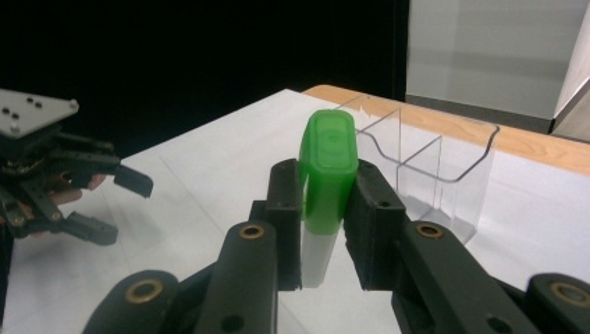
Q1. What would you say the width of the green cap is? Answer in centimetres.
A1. 1.6 cm

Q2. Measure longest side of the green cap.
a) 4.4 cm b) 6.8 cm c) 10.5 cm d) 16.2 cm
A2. a

